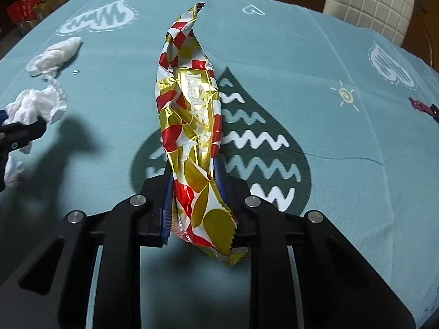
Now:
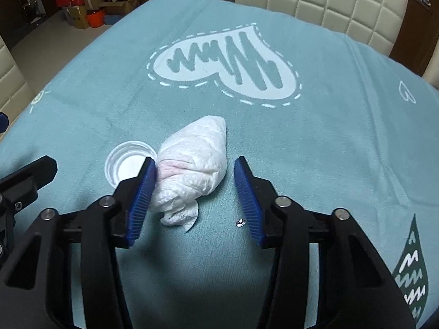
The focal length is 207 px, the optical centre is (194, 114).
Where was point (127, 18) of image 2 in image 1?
[54, 12]
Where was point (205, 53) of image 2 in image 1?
[87, 18]
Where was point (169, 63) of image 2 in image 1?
[67, 26]
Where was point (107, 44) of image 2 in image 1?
[40, 27]
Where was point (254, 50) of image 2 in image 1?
[116, 10]
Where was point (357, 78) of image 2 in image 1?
[190, 7]
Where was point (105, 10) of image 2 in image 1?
hidden
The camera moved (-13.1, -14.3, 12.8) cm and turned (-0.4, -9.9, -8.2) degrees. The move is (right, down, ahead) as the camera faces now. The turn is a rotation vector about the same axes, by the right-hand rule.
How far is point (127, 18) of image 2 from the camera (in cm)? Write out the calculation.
Same point in image 1: (54, 12)
Lens distortion: too large to triangulate
Estimated depth ≈ 30.7 cm
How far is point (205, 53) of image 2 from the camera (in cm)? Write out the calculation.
Same point in image 1: (87, 18)
Lens distortion: too large to triangulate
Estimated depth ≈ 22.9 cm
